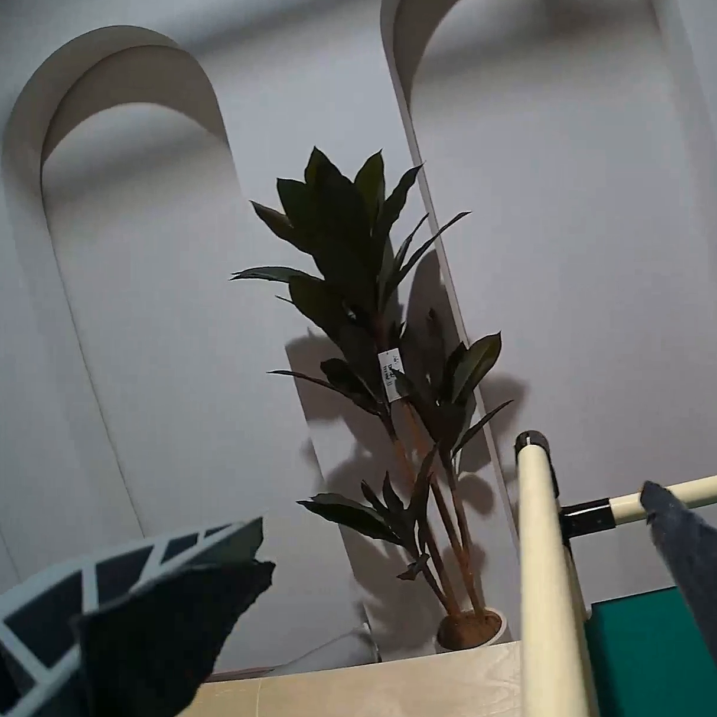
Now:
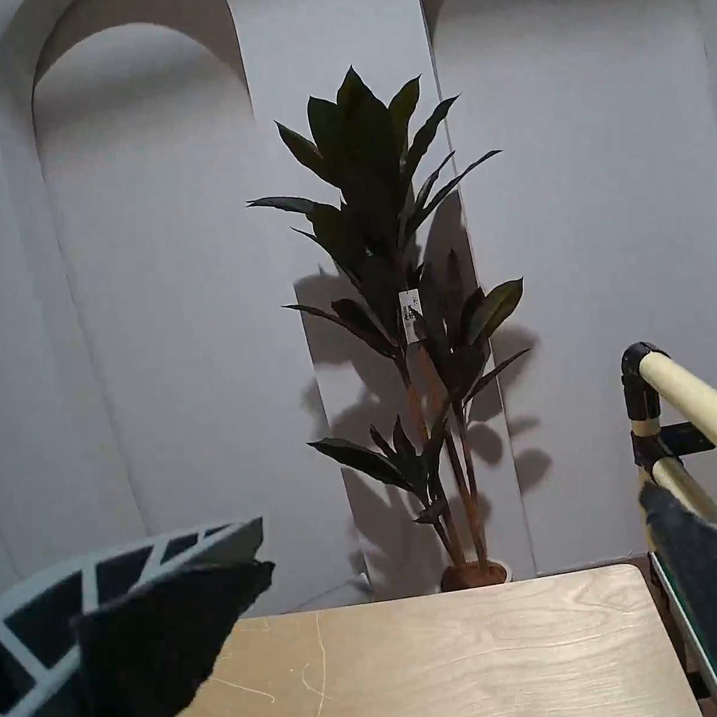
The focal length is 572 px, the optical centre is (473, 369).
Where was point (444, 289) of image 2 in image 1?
[426, 346]
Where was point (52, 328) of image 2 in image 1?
[65, 393]
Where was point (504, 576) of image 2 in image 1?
[498, 625]
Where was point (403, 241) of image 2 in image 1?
[382, 302]
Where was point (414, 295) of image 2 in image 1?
[394, 354]
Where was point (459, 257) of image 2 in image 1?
[439, 314]
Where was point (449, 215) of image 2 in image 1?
[429, 273]
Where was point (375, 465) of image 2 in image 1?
[363, 520]
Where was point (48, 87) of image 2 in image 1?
[55, 165]
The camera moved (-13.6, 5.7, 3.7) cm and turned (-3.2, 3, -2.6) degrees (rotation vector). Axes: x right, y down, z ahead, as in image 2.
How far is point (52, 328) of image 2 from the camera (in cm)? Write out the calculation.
In image 1: (65, 393)
Lens distortion: too large to triangulate
Depth ≈ 187.2 cm
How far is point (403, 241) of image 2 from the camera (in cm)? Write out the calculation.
In image 1: (382, 302)
Lens distortion: small
Without the rotation = (382, 302) rotated by (3.2, -3, 2.6) degrees = (354, 264)
Parallax in x = 354 − 403 = -49 px
Pixels from centre = 354 − 473 = -119 px
Depth = (focal length × move right − pixels from centre × move ahead) ÷ parallax = (572 × (-13.6) − (-119) × 3.7) ÷ (-49) = (-7779.2 − (-440.3)) ÷ (-49) = -7338.9 ÷ (-49) = 149.8 cm
